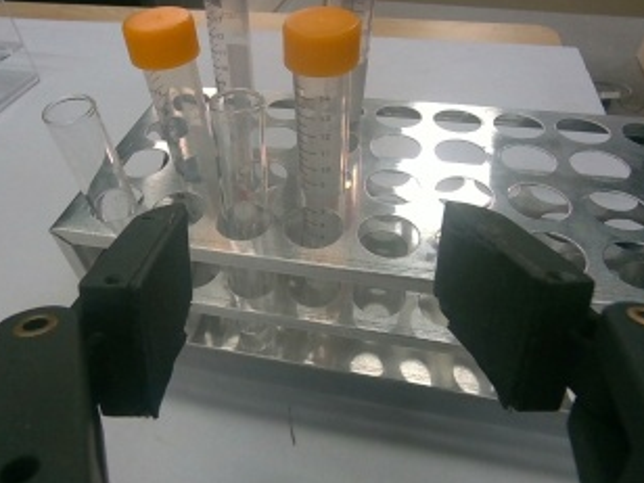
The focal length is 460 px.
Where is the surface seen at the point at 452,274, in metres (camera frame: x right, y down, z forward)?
(0.027, 0.007, 0.099)

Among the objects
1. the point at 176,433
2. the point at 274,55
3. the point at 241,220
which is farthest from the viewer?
the point at 274,55

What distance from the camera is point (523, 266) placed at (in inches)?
3.12

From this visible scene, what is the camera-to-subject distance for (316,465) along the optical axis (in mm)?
166

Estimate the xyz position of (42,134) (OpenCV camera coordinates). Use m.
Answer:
(-0.204, -0.078, 0.314)

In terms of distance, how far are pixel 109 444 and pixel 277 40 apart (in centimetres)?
37.0

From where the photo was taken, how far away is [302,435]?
0.173 metres

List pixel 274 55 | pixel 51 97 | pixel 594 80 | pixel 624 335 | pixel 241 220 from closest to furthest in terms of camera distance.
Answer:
pixel 624 335 < pixel 241 220 < pixel 51 97 < pixel 274 55 < pixel 594 80

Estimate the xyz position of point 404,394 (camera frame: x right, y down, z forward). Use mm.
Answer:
(33, 61, 186)

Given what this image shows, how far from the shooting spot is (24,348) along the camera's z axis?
6.1 cm

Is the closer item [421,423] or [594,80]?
[421,423]

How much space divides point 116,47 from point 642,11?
1493 mm

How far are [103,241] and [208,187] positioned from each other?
4.0 cm

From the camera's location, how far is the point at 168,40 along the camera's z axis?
12.3cm

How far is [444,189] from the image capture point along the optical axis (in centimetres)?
16.1

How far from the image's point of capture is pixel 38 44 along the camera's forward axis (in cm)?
42.5

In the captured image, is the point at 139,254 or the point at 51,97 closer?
the point at 139,254

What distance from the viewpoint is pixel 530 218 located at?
0.150 meters

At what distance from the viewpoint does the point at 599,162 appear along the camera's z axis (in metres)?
0.177

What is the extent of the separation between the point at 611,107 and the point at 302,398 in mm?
1855

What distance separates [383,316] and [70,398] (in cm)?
11.3

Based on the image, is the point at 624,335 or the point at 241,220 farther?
the point at 241,220
